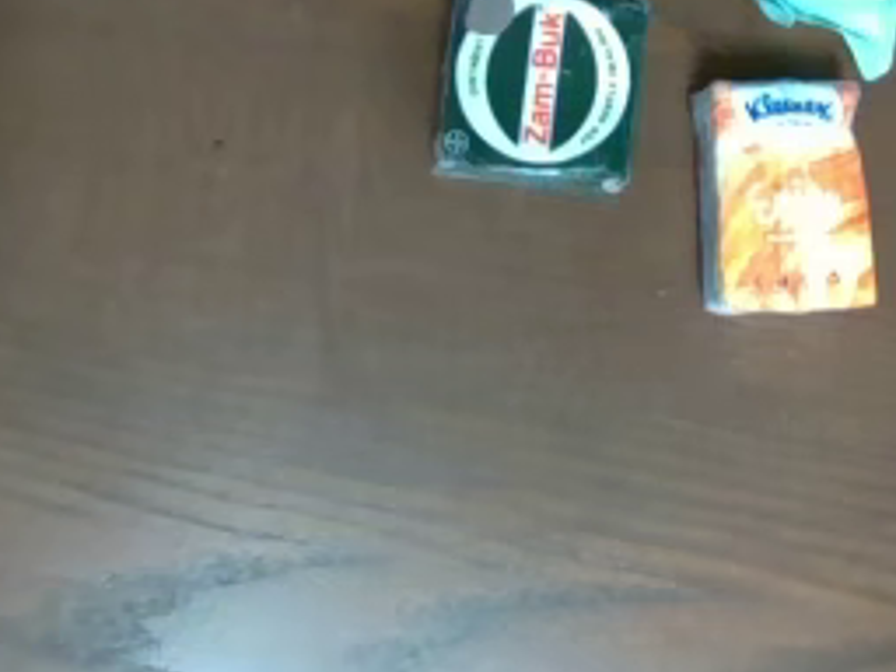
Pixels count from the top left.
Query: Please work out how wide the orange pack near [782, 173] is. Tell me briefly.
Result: 5.1 cm or so.
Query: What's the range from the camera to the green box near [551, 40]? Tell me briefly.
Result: Roughly 36.2 cm from the viewpoint.
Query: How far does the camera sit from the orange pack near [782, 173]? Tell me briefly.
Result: Estimated at 35.6 cm.
